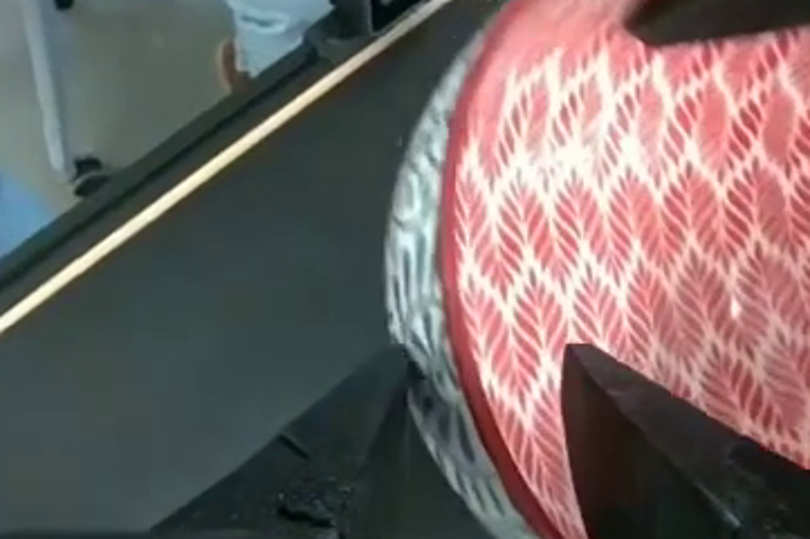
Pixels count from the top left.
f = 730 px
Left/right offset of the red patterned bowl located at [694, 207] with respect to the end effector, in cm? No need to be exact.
right by 5cm
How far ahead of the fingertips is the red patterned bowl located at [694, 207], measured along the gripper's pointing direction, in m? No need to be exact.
0.07m
